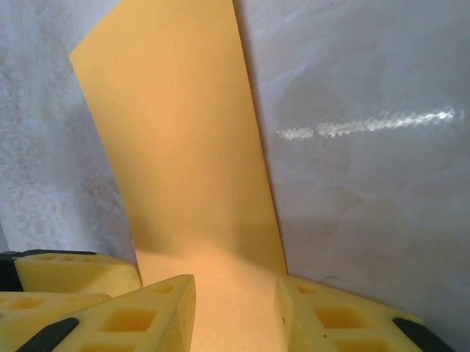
| gap fingertips the paper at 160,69 | 0.08 metres |
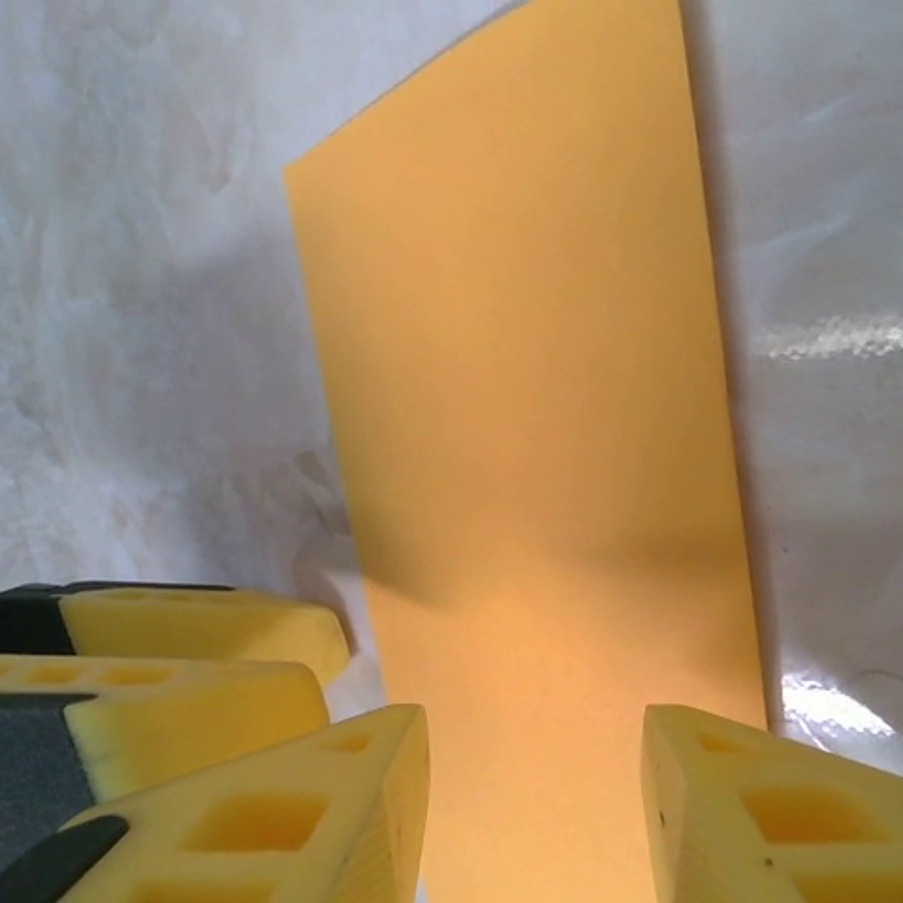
| gap fingertips the paper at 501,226 | 0.08 metres |
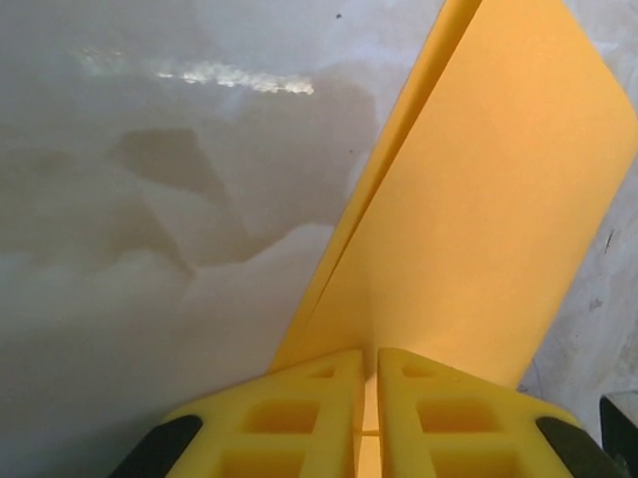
| gap fingertips the paper at 459,261 | 0.03 metres |
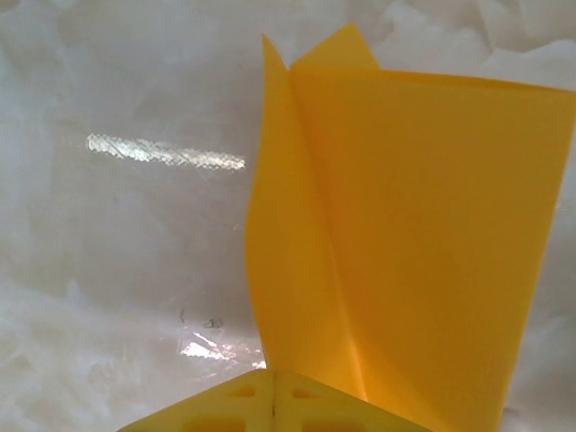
| gap fingertips the paper at 380,191 | 0.06 metres |
